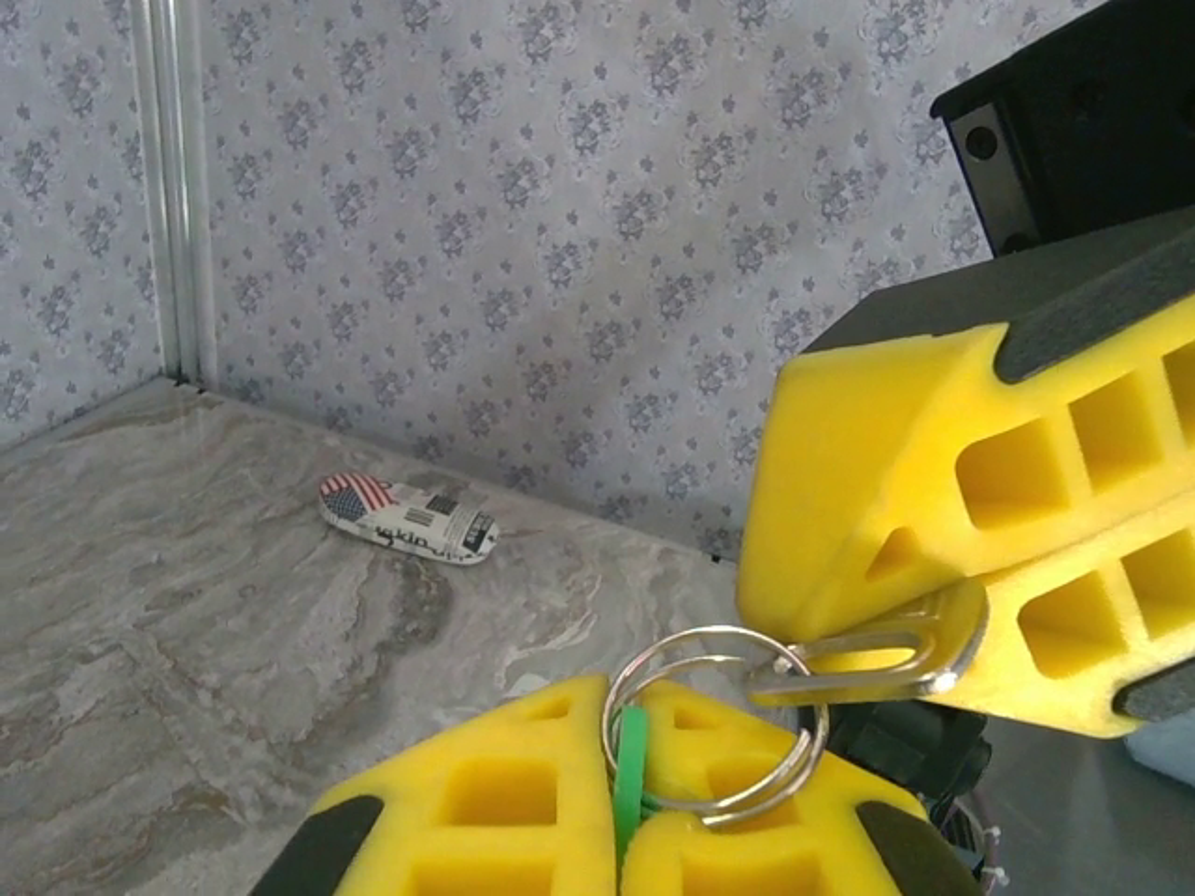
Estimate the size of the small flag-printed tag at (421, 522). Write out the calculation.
Physical span ≈ 16.1 cm
Edges: (320, 496), (496, 542)
Span in the image = √((496 − 320)² + (542 − 496)²) = 182 px
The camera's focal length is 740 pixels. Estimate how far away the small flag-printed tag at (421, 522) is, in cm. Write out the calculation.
Depth = focal length × physical span ÷ span in the image = 740 × 16.1 ÷ 182 = 65.5 cm
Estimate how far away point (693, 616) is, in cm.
66.5
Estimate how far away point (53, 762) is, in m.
0.43
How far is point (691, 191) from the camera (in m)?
0.67
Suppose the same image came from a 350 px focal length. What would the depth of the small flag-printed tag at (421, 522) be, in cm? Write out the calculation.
Depth = focal length × physical span ÷ span in the image = 350 × 16.1 ÷ 182 = 31.0 cm
